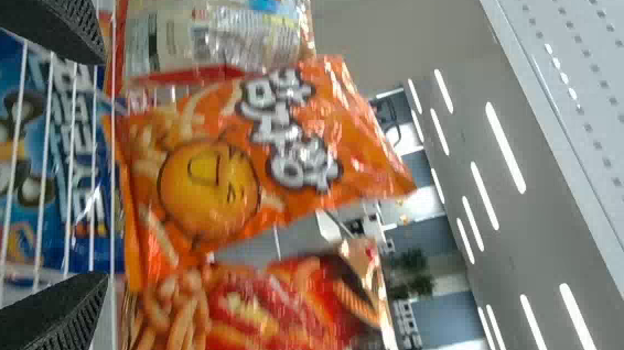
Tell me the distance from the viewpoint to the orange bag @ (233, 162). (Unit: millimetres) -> About 333 millimetres.
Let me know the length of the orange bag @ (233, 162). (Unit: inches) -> That's around 8.4 inches.
